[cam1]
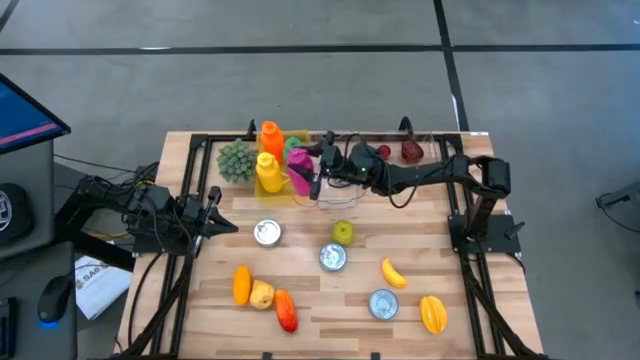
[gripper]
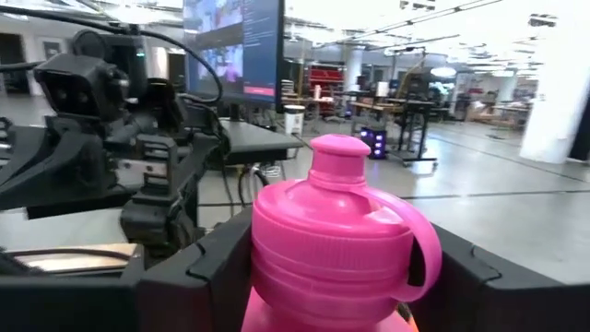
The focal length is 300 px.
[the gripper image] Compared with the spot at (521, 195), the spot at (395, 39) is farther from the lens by 7.4 ft.
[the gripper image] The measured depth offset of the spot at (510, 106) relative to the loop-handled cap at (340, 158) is 19.8 ft.
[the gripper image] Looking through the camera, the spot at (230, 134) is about 3.4 ft away.
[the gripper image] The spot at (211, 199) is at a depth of 10.1 ft.
